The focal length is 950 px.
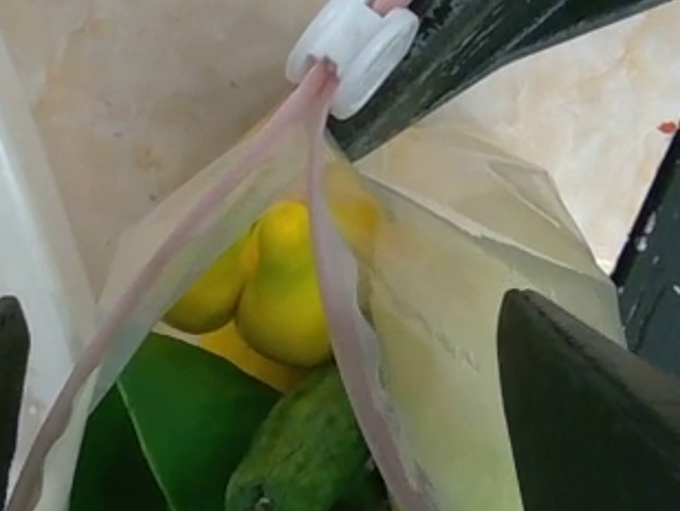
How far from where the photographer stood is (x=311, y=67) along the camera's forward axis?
11.4 centimetres

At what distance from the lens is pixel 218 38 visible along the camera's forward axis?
1.312 feet

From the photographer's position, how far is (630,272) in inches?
16.70

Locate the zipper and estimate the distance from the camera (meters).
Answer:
(351, 56), 0.112 meters

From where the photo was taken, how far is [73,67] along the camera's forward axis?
40.0cm

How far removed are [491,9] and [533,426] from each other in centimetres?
5.6

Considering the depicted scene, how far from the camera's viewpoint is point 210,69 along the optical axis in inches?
15.85

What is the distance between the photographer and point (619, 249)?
1.389 feet

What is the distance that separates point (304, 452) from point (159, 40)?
0.775 ft

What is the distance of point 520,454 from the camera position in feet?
0.461

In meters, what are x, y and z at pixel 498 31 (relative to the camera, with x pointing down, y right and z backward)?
(-0.032, 0.022, -0.135)

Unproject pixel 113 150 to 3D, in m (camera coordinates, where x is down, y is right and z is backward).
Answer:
(-0.046, -0.100, -0.408)

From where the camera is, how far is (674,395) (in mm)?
107
